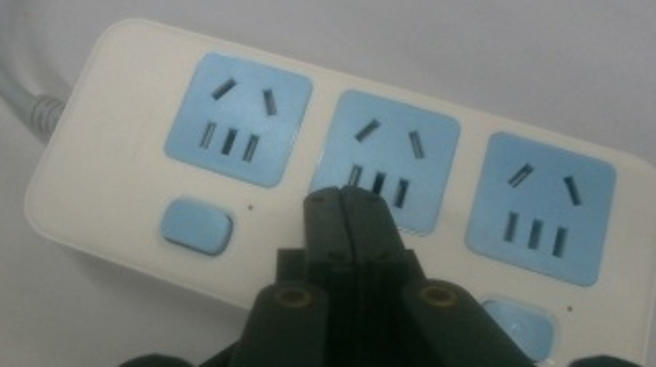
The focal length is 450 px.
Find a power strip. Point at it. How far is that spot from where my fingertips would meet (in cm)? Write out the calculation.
Where the fingertips would meet: at (335, 219), depth ≈ 11.2 cm
Power strip: at (211, 126), depth ≈ 12.5 cm
Ahead = object depth - fingertip depth = 12.5 - 11.2 = 1.3 cm
Right of the fingertips ≈ -3.4 cm
Down from the fingertips ≈ -2.5 cm
Straight-line distance = √(ahead² + right² + down²) = √(1.3² + (-3.4)² + (-2.5)²) = 4.4 cm
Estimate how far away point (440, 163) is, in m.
0.119
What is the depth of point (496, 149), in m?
0.120
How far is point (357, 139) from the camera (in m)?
0.122
